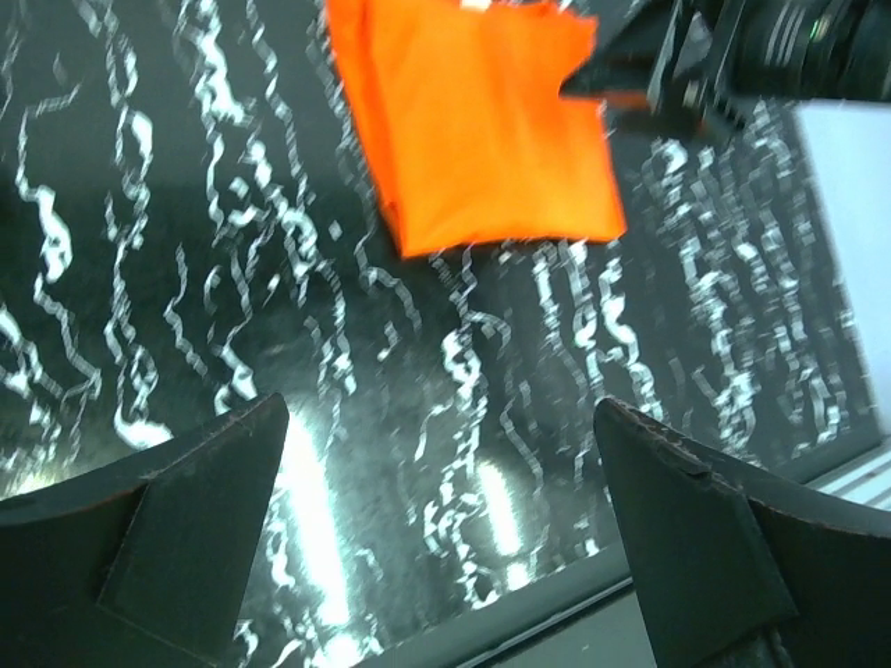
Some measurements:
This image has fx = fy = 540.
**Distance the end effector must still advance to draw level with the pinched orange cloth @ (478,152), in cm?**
29.9 cm

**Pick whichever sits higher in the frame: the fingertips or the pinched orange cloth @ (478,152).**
The pinched orange cloth @ (478,152)

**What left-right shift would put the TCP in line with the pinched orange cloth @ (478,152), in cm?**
Right: 2.3 cm

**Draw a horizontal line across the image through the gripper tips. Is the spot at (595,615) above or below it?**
Below

